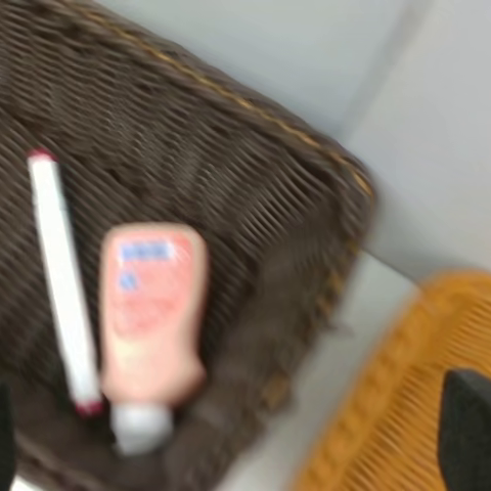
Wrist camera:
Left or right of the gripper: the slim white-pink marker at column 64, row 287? left
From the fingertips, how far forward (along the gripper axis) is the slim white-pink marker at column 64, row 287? 200 millimetres
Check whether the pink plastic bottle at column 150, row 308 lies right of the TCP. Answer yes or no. no
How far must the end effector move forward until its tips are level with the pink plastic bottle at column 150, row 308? 171 millimetres
